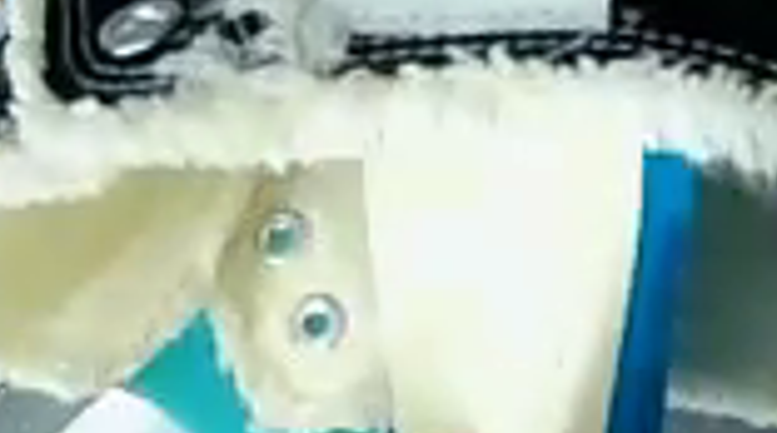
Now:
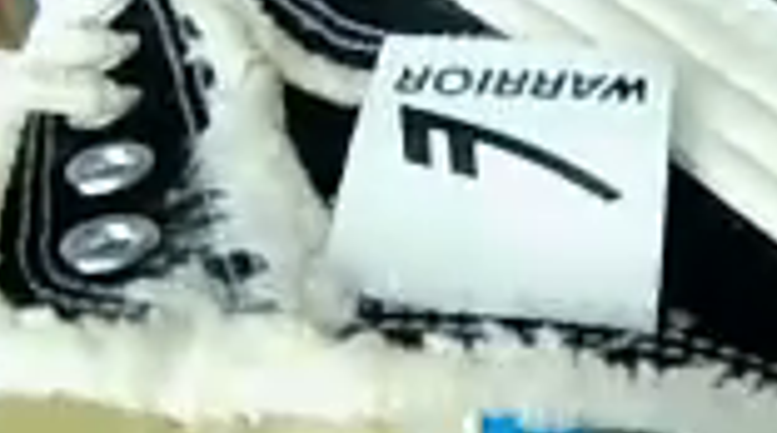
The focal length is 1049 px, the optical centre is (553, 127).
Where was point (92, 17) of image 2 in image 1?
out of view
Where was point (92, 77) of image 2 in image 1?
out of view
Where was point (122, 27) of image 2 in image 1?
out of view
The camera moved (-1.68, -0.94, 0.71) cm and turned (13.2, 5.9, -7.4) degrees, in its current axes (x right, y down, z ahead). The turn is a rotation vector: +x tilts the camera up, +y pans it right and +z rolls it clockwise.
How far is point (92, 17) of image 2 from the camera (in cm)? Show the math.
In image 1: out of view, so can't triangulate
Estimated depth: about 15.1 cm
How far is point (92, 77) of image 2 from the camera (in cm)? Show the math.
In image 1: out of view, so can't triangulate
Estimated depth: about 13.8 cm
